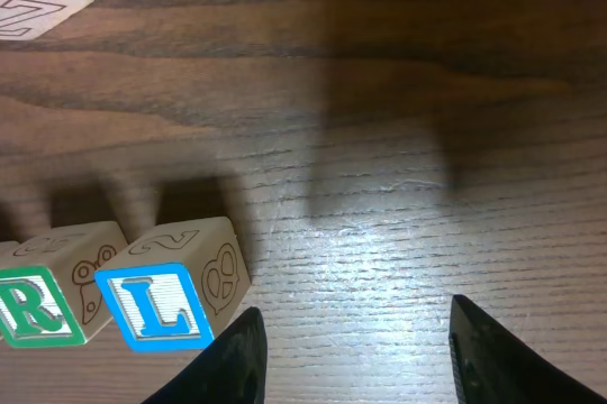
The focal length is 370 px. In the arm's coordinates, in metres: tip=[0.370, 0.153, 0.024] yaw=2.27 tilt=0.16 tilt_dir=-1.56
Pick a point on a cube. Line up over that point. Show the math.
Cube: pixel (174, 282)
Where the gripper would land: (359, 268)
Error right in the image ≈ -0.048 m
Error up in the image ≈ 0.009 m (as if seen from straight overhead; perspective puts the point's pixel below the landing spot)
Image right, in the arm's axes = (cos(yaw), sin(yaw)) = (cos(2.27), sin(2.27)) = (-0.644, 0.765)
Image up, in the arm's axes = (-sin(yaw), cos(yaw)) = (-0.765, -0.644)
Move = error right × image right + error up × image up = -0.048 × (-0.644, 0.765) + 0.009 × (-0.765, -0.644) = (0.024, -0.043) m
Goal = tip + move = (0.370, 0.153) + (0.024, -0.043) = (0.394, 0.110) m
Distance to move = √(0.024² + (-0.043)²) = 0.049 m
Lined up already (within 0.02 m)? 0.049 ≥ 0.02, so no
